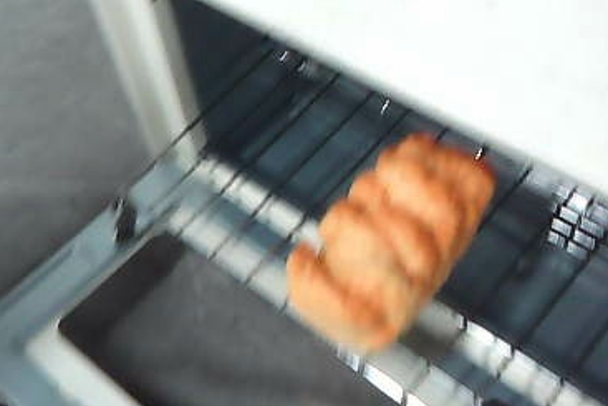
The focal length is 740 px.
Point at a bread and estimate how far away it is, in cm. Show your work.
Location: (405, 224)
Edge pixels: (315, 327), (470, 154)
Size in pixels = sqrt((470 - 315)^2 + (327 - 154)^2) = 232 px
Physical size ≈ 10.4 cm
Depth = focal length * physical size / size in pixels = 740 * 10.4 / 232 = 33.2 cm
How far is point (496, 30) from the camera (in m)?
0.245
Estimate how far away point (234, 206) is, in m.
0.439
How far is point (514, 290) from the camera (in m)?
0.401
